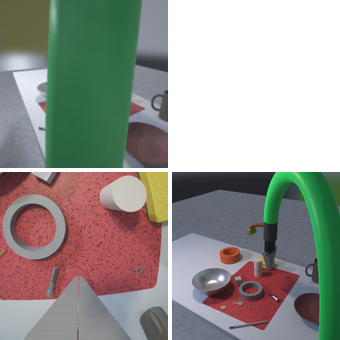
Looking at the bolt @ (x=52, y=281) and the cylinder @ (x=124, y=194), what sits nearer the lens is the cylinder.
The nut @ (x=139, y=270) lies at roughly 0.27 metres from the camera.
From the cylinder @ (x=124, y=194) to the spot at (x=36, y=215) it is 0.15 metres.
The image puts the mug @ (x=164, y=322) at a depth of 0.26 metres.
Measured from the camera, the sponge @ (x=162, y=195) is 0.19 metres away.
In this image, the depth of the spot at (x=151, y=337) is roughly 0.25 metres.
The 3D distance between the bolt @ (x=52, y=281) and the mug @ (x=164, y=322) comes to 0.24 metres.
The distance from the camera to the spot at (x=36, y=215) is 0.23 metres.
